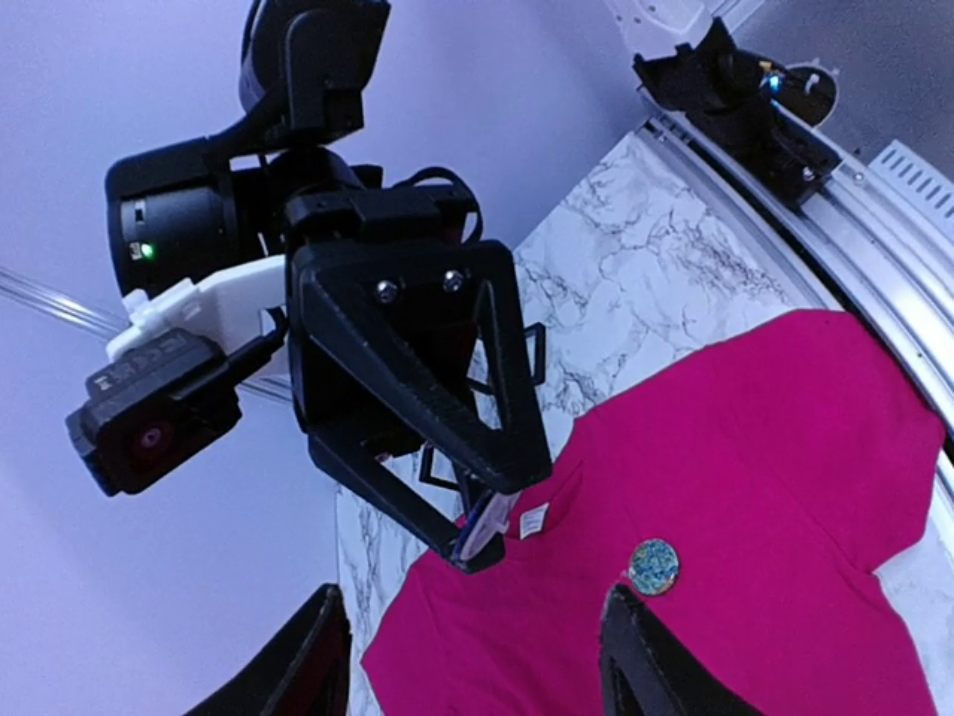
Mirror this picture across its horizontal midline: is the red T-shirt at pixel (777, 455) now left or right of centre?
right
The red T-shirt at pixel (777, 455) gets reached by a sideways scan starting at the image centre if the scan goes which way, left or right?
right
